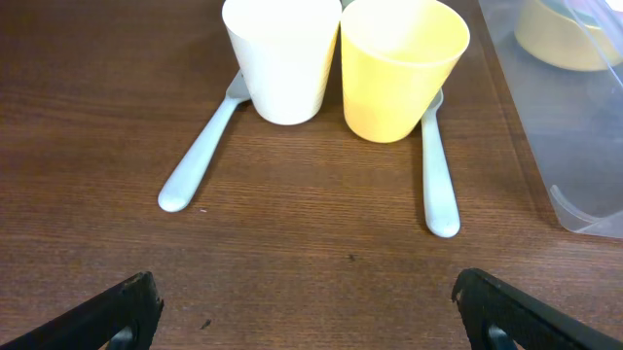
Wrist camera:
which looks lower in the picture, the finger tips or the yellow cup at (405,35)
The finger tips
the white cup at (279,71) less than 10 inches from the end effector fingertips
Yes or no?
Yes
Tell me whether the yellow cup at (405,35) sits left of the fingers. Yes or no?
No
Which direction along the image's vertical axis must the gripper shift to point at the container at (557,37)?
Up
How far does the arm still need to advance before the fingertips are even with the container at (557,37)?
9 inches
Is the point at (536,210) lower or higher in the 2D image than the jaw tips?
Higher
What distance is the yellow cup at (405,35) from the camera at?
9 inches
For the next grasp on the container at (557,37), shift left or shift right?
Right
